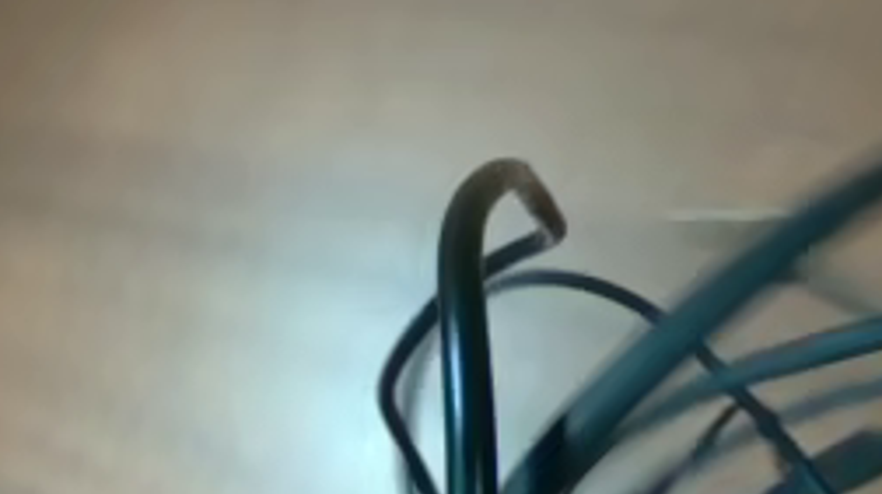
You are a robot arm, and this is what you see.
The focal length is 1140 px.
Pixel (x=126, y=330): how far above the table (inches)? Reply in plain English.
Relative to the table, the height of pixel (x=126, y=330) is 0.0 inches.
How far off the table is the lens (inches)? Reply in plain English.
The camera is 15.4 inches above the table.
